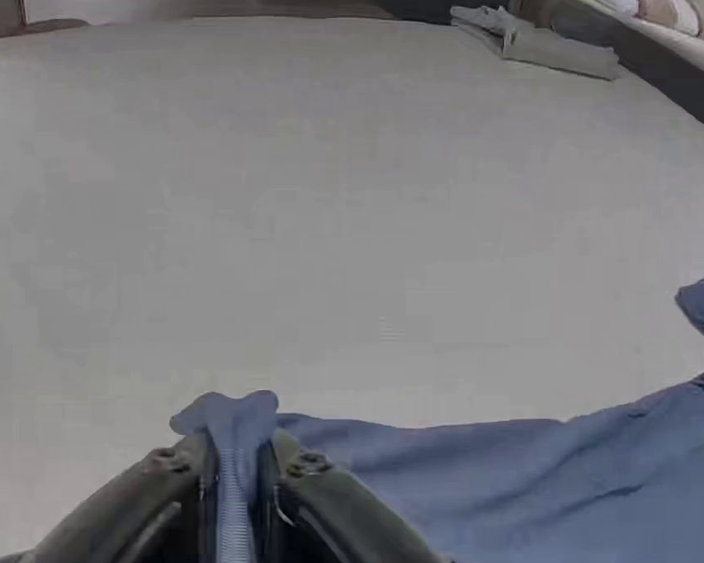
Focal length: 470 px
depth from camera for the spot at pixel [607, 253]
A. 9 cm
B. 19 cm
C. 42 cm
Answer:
C
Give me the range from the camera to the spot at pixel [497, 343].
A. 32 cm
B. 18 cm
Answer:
A
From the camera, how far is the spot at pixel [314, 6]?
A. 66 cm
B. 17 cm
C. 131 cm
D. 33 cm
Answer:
C
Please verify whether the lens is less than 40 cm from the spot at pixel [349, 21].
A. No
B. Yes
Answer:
A
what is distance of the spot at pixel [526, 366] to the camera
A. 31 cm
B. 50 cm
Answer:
A
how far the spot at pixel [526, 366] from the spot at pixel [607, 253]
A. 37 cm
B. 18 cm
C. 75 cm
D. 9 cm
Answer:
B
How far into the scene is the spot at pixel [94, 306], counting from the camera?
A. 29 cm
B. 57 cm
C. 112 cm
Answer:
A
